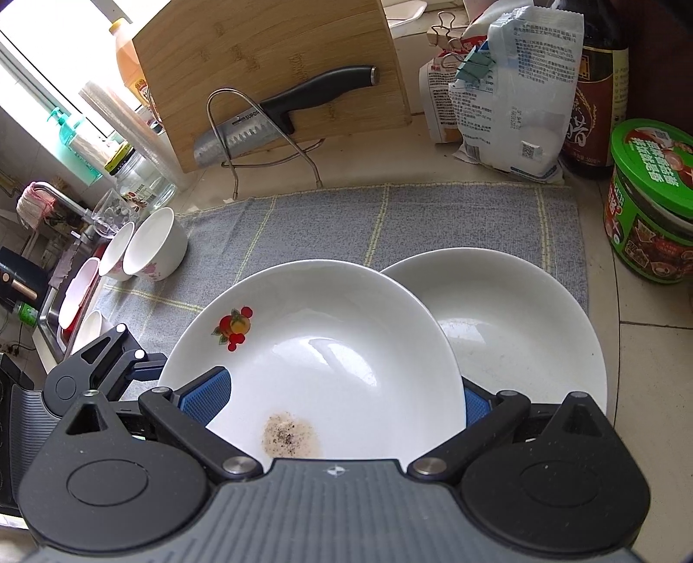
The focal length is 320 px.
Find out if the spot at (x=210, y=496) is farther than 7 cm from the camera
no
What's the z-distance of the spot at (x=212, y=122) from the camera?
roughly 31.8 cm
What's the range from the camera to the spot at (x=498, y=192)?
roughly 23.9 cm
Which has more distance from the camera: the spot at (x=256, y=375) or the spot at (x=326, y=27)?
the spot at (x=326, y=27)
